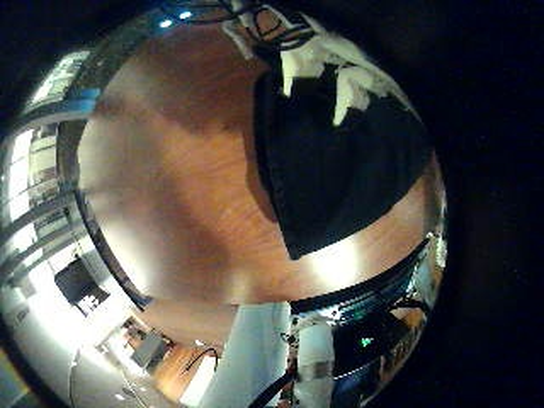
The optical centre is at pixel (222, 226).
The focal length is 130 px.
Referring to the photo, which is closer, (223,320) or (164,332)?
(223,320)

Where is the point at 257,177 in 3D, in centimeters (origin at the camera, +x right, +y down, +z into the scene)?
(3.8, -5.1, 12.6)

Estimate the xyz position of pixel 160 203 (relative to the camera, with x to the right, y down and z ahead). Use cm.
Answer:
(-9.4, -3.6, 18.5)

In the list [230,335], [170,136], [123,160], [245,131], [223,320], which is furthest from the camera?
[223,320]

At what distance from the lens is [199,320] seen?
6.326 feet

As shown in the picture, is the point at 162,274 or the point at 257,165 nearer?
the point at 257,165

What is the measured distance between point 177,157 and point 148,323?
5.96 metres

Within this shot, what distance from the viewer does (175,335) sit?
3.12 m

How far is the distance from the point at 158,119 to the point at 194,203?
0.13m

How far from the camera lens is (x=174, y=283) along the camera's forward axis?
26.1cm

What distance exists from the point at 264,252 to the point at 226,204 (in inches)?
3.04

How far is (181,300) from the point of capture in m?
0.29

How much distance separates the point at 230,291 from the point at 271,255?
105mm

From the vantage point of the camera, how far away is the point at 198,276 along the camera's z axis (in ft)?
0.73

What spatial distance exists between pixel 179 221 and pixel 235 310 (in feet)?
5.52

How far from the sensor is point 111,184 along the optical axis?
217 mm

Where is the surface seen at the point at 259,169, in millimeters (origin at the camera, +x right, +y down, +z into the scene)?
(38, -58, 119)

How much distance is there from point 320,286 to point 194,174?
0.24 m

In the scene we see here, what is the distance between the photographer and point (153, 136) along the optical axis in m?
0.14

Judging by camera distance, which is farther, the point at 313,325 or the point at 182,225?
the point at 313,325

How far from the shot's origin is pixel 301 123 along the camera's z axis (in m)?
0.09

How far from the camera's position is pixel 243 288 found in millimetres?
195

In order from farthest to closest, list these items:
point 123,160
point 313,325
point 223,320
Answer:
1. point 223,320
2. point 313,325
3. point 123,160
